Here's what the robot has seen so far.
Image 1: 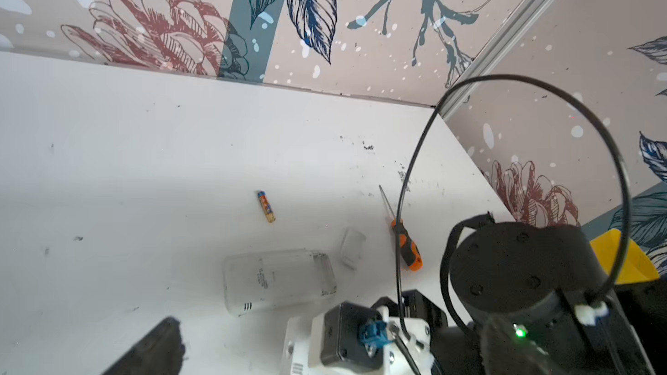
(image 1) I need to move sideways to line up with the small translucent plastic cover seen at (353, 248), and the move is 37 millimetres right.
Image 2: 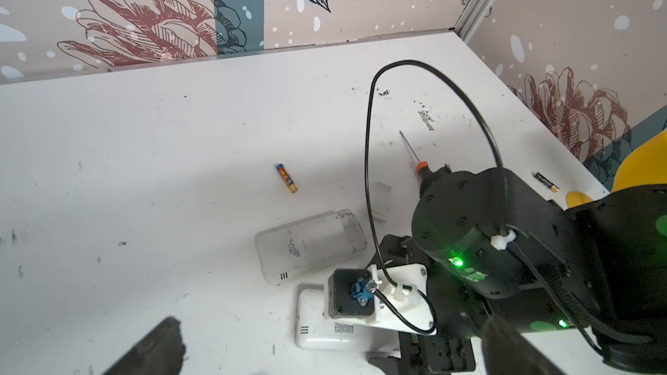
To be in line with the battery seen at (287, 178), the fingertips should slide 54 millimetres left.
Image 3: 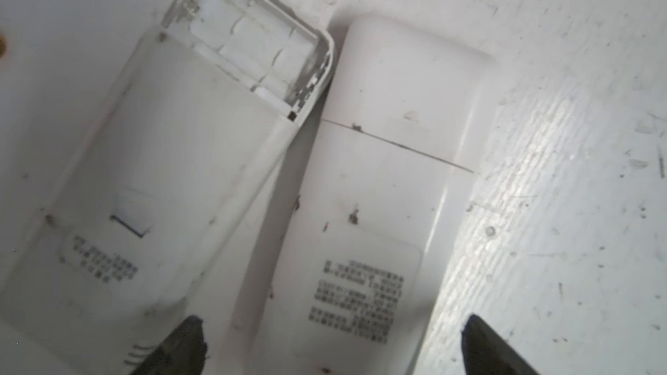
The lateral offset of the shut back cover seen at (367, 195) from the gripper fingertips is 13 millimetres right.
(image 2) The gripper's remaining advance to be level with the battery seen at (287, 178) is 302 millimetres.
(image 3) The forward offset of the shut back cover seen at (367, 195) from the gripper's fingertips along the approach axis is 19 millimetres.
